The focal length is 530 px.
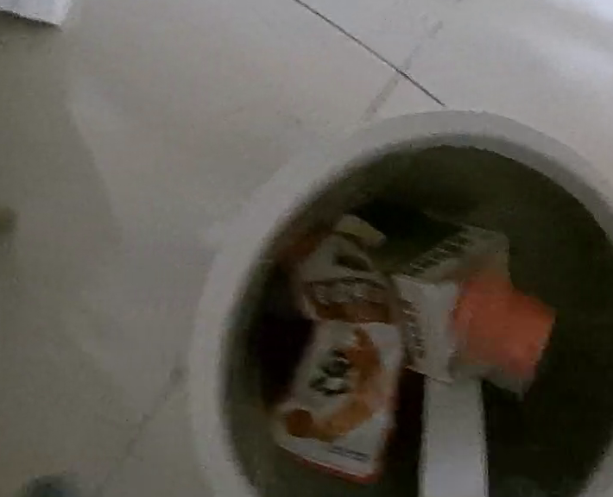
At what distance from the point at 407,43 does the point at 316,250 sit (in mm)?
293

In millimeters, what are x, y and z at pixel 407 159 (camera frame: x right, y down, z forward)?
(55, -50, 281)

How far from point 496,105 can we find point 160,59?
1.175 ft

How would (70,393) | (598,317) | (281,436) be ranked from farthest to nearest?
(70,393)
(281,436)
(598,317)

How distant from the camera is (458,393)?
314mm

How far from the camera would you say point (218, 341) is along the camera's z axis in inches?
9.57

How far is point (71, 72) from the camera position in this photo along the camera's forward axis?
49.5cm

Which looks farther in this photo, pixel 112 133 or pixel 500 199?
pixel 112 133

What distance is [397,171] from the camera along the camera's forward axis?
303 millimetres

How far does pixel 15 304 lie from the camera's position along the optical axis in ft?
1.58

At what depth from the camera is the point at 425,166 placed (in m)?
0.30

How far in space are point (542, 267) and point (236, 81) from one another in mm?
347

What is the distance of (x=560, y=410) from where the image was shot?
0.29 meters

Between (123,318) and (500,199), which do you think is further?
(123,318)

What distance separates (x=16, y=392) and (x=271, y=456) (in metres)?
0.33

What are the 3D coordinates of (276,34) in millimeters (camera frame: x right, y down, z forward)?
(-29, -224, 516)

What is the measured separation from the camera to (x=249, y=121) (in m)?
0.51

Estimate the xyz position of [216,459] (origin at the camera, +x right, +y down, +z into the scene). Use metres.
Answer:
(-0.045, 0.104, 0.241)

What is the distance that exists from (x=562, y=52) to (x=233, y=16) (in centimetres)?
38.1

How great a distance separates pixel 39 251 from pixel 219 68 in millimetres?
260

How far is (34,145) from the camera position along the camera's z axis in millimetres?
489

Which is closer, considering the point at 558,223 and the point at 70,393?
the point at 558,223

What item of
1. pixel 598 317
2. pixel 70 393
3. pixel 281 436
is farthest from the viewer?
pixel 70 393
